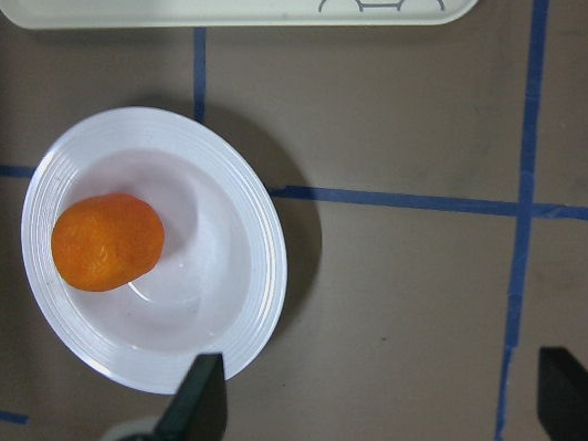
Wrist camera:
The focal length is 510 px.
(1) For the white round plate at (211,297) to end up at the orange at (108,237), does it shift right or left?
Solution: left
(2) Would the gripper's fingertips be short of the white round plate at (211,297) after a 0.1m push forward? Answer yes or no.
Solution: Yes
